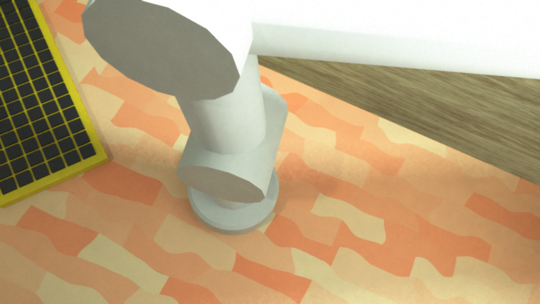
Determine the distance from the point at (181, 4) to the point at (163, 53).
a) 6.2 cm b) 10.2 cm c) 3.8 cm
c
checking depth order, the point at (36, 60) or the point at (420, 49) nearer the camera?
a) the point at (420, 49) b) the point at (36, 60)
a
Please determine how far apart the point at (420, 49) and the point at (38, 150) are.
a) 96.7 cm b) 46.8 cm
b
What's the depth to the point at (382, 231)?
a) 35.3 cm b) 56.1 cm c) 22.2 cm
b
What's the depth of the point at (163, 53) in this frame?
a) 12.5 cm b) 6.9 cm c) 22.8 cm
c
